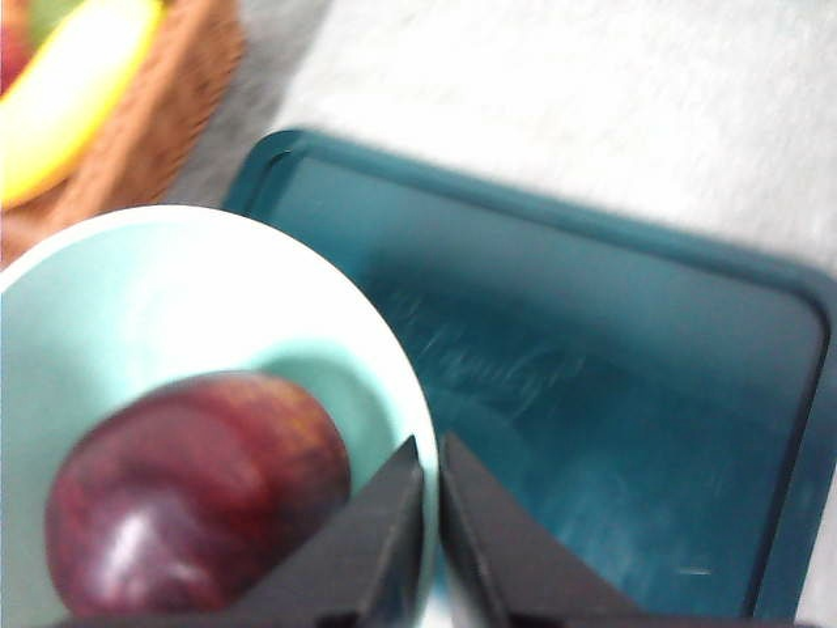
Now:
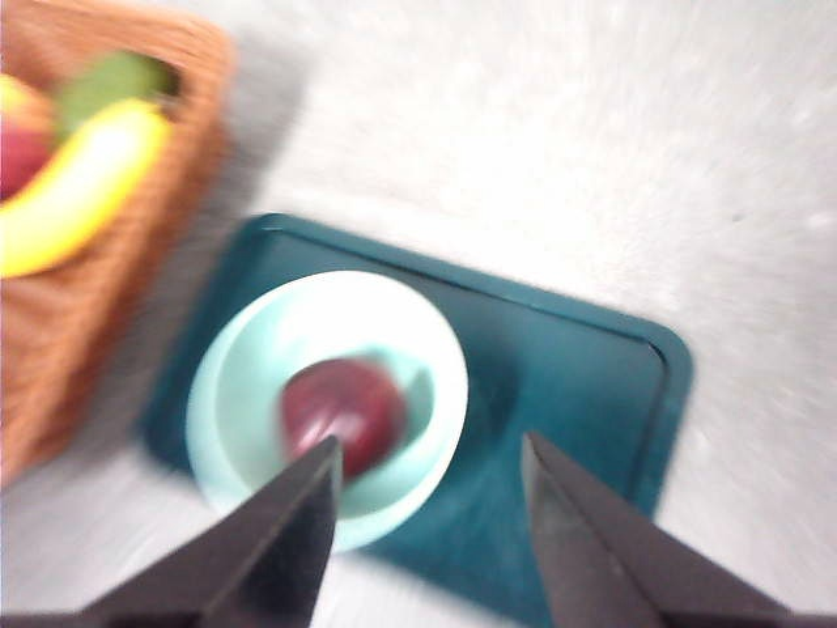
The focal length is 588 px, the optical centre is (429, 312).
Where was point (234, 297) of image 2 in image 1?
hidden
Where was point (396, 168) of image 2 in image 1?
[448, 67]
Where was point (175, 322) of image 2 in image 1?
hidden
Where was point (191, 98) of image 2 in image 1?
out of view
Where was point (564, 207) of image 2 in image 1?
[674, 111]
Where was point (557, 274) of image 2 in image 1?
[666, 200]
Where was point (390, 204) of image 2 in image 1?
[440, 114]
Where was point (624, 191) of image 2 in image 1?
[758, 88]
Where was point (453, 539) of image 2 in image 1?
hidden
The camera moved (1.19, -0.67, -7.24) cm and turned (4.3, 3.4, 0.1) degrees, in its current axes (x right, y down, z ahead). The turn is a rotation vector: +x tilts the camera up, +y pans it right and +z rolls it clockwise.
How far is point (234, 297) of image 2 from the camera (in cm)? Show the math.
In image 1: hidden, so can't triangulate
Depth by eye: about 34.8 cm
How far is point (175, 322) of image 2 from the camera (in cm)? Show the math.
In image 1: hidden, so can't triangulate
Depth by eye: about 35.3 cm
